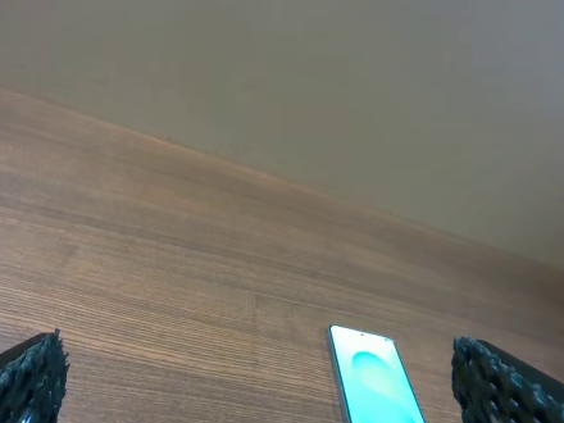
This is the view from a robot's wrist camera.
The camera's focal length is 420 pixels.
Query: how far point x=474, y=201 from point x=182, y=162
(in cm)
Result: 48.0 centimeters.
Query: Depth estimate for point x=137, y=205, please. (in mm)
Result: 438 millimeters.
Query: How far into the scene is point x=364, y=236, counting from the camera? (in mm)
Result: 587 millimeters.
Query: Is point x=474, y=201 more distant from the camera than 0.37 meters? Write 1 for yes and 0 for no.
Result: 1
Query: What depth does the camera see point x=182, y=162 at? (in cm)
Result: 56.6 centimeters.
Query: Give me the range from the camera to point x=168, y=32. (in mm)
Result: 528 millimeters.
